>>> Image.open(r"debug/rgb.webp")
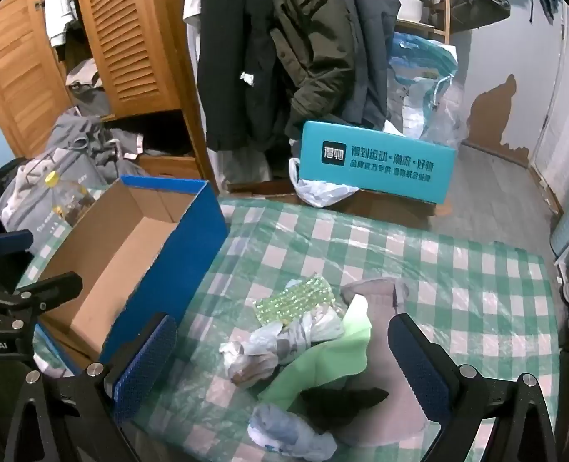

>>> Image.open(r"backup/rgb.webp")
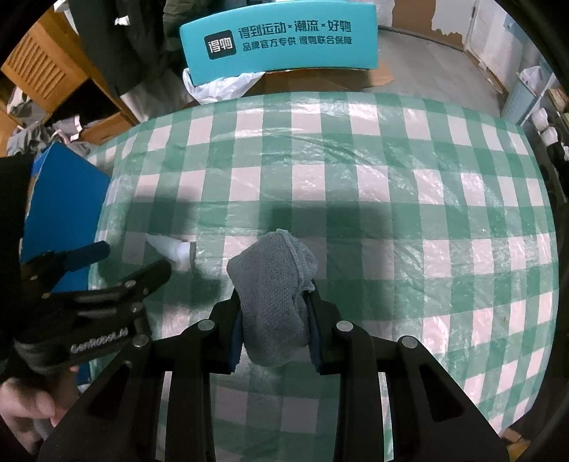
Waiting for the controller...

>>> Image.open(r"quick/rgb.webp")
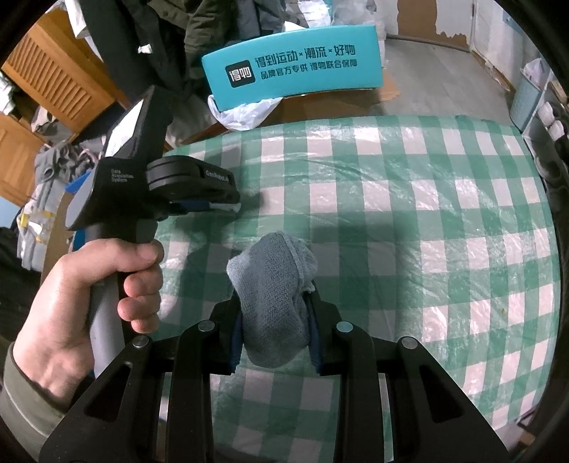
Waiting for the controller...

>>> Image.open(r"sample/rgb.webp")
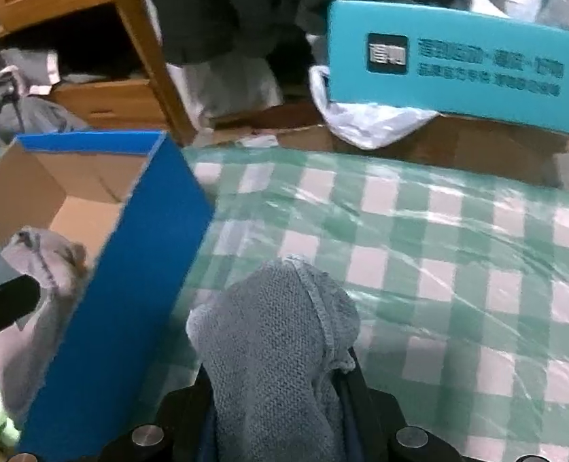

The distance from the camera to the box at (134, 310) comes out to twelve inches.
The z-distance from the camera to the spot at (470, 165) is twenty-two inches.
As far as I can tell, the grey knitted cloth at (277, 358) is four inches from the camera.
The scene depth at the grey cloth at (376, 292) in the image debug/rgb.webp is eleven inches.
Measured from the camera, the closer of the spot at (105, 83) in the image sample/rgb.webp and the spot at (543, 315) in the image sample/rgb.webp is the spot at (543, 315) in the image sample/rgb.webp.
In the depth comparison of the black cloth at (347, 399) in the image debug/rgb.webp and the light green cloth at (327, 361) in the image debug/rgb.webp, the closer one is the black cloth.
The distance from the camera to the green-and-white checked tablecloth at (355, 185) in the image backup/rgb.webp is seven inches.
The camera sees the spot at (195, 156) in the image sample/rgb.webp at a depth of seventeen inches.
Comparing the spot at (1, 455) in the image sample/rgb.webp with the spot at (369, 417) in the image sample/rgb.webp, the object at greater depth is the spot at (1, 455) in the image sample/rgb.webp.
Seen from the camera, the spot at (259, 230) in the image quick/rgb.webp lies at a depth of ten inches.
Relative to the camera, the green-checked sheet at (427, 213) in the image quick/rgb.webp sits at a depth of eight inches.
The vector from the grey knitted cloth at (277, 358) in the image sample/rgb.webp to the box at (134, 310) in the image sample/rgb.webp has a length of nine inches.
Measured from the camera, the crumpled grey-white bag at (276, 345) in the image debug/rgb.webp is ten inches away.
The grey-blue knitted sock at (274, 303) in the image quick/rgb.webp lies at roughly four inches from the camera.
